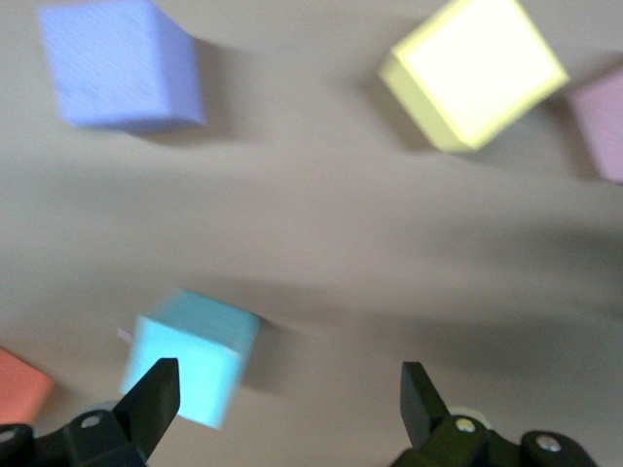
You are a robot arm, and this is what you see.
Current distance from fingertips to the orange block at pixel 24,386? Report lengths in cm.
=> 25.5 centimeters, roughly.
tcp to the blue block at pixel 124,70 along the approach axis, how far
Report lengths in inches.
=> Roughly 2.0 inches ahead of the tips.
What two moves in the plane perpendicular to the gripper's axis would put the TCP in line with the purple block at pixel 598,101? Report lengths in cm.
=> Aligning the claw with the purple block at pixel 598,101 in the end effector's frame takes 18.6 centimeters right and 14.0 centimeters up.
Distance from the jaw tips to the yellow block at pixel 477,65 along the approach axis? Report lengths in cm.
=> 4.3 centimeters along the approach axis.
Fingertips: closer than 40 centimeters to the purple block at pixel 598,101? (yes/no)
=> yes
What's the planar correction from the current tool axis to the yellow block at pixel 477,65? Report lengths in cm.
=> Aligning the claw with the yellow block at pixel 477,65 in the gripper frame takes 9.5 centimeters right and 14.8 centimeters up.
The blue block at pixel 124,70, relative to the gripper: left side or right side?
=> Going by the photo, left.
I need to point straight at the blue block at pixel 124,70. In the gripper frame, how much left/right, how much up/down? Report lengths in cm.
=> In the gripper's own frame, pointing the fingers straight at the blue block at pixel 124,70 calls for a shift of 9.3 centimeters left and 14.9 centimeters up.
